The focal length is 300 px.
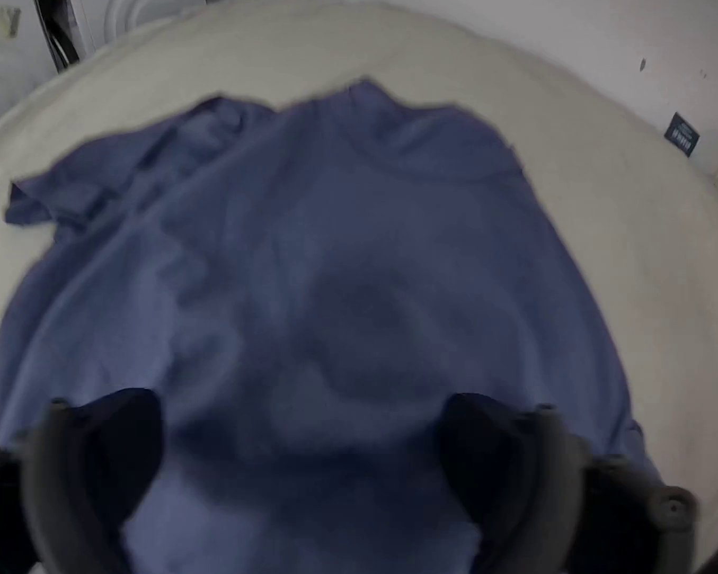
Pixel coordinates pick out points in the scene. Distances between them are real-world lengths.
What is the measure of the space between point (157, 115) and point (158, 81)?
0.12 m

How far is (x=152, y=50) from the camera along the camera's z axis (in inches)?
14.01

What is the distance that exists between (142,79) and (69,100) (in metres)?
0.15

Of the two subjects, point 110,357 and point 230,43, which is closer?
point 110,357

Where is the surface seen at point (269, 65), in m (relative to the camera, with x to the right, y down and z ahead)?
(-0.112, -0.306, 0.325)

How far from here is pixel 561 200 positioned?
0.893ft

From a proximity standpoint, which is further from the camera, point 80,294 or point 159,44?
point 159,44

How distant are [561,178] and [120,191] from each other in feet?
1.44

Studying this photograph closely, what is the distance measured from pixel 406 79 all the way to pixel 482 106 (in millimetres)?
111

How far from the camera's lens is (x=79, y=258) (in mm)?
140

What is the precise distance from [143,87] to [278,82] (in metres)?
0.20

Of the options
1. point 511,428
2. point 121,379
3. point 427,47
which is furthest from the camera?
point 427,47

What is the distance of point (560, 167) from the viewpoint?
30.4 cm

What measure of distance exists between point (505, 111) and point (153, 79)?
1.679ft

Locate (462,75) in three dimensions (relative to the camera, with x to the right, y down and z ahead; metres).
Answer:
(0.185, -0.331, 0.393)

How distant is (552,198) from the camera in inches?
10.59

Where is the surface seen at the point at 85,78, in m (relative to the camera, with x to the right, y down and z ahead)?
(-0.489, -0.377, 0.292)

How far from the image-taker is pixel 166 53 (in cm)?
34.2

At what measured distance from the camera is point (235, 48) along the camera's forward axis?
1.168 feet

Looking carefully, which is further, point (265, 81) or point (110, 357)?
point (265, 81)

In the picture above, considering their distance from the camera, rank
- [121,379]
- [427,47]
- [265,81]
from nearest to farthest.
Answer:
[121,379], [265,81], [427,47]

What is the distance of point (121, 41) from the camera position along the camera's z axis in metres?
0.40

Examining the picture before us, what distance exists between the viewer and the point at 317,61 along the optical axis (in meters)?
0.34
